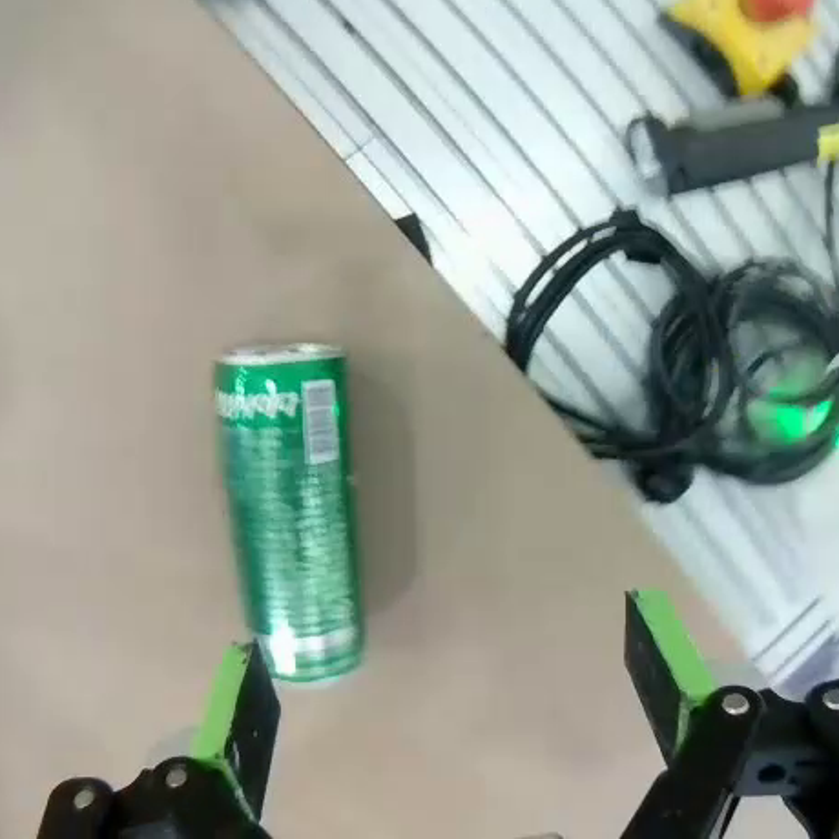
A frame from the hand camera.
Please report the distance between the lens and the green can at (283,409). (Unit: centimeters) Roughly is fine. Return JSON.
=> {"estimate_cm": 22}
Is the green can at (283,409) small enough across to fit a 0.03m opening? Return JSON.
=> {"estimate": false}
